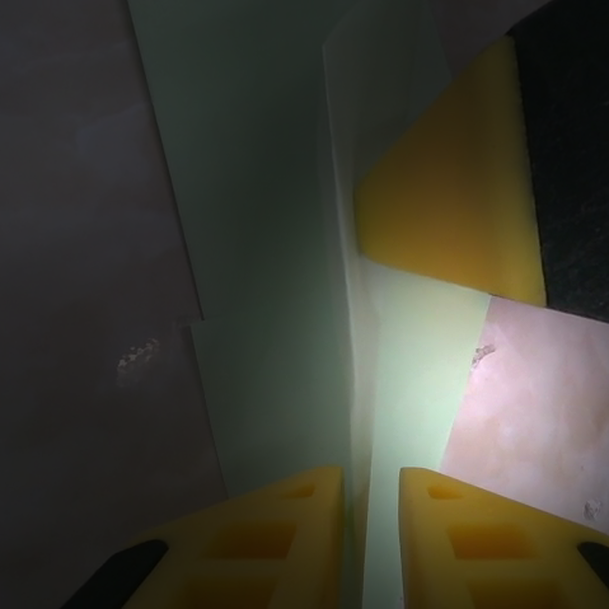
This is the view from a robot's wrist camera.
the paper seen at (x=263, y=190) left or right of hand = left
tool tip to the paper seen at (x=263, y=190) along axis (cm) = 5
